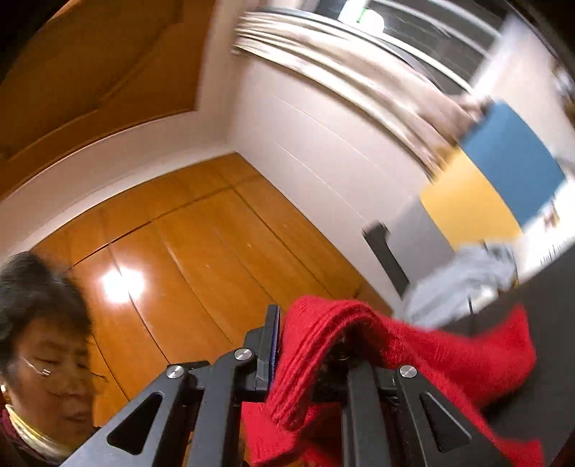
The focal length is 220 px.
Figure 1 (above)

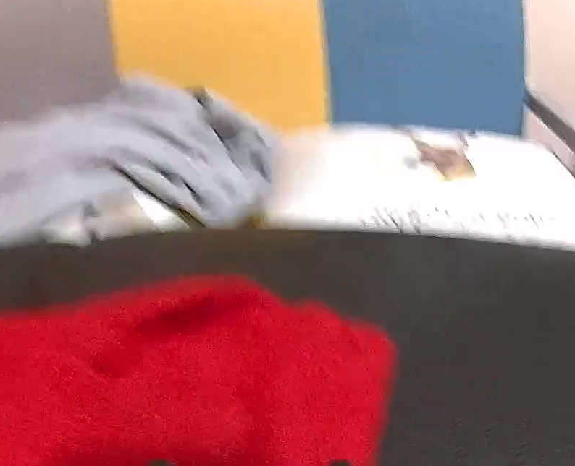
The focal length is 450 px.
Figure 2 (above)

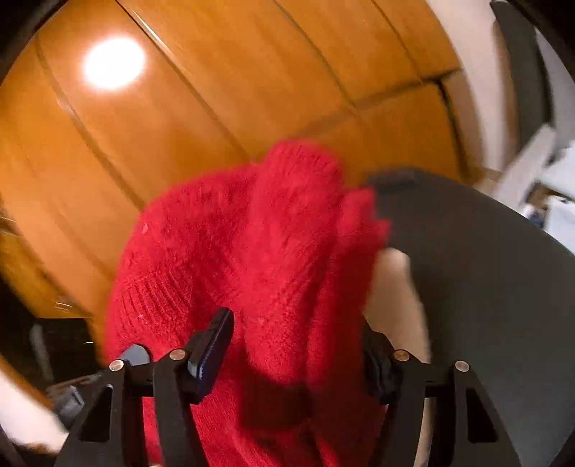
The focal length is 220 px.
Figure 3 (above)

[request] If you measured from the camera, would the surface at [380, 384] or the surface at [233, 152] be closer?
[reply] The surface at [380, 384]
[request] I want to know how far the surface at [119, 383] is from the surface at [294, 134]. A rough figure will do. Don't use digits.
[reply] Seventy-two centimetres
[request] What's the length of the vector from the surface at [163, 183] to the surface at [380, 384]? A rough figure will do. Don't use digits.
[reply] Seventy-four centimetres
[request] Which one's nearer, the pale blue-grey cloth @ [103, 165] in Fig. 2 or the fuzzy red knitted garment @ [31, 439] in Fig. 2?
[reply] The fuzzy red knitted garment
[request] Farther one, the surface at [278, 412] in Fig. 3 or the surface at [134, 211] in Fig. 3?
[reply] The surface at [134, 211] in Fig. 3
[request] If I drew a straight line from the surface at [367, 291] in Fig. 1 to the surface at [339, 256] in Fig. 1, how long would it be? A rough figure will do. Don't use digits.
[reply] Thirty-nine centimetres
